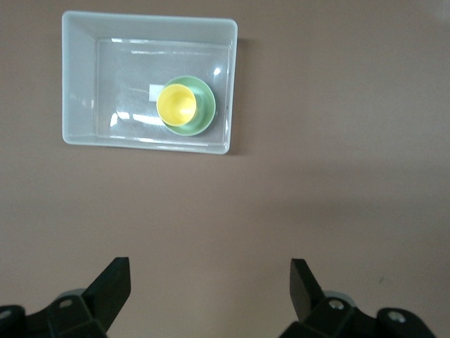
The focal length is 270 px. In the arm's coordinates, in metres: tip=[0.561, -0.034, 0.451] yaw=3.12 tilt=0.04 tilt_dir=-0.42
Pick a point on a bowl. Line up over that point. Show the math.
Bowl: at (203, 113)
Spot straight below the gripper: (230, 184)
Error right in the image: about -0.047 m
Error up in the image: about 0.152 m
Image right, in the arm's axes = (cos(yaw), sin(yaw)) = (cos(3.12), sin(3.12)) = (-1.000, 0.022)
Image up, in the arm's axes = (-sin(yaw), cos(yaw)) = (-0.022, -1.000)
Move = error right * image right + error up * image up = -0.047 * (-1.000, 0.022) + 0.152 * (-0.022, -1.000) = (0.044, -0.153) m
New position = tip + move = (0.561, -0.034) + (0.044, -0.153) = (0.605, -0.187) m
Length of the move = sqrt(0.044^2 + (-0.153)^2) = 0.159 m
Lined up before the move (within 0.02 m)? 0.159 >= 0.02, so no
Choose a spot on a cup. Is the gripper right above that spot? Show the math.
Cup: at (176, 104)
Spot straight below the gripper: (230, 184)
Error right in the image: about -0.096 m
Error up in the image: about 0.166 m
Image right, in the arm's axes = (cos(yaw), sin(yaw)) = (cos(3.12), sin(3.12)) = (-1.000, 0.022)
Image up, in the arm's axes = (-sin(yaw), cos(yaw)) = (-0.022, -1.000)
Move = error right * image right + error up * image up = -0.096 * (-1.000, 0.022) + 0.166 * (-0.022, -1.000) = (0.092, -0.168) m
New position = tip + move = (0.561, -0.034) + (0.092, -0.168) = (0.653, -0.202) m
Length of the move = sqrt(0.092^2 + (-0.168)^2) = 0.192 m
Lined up (within 0.02 m)? 0.192 >= 0.02, so no
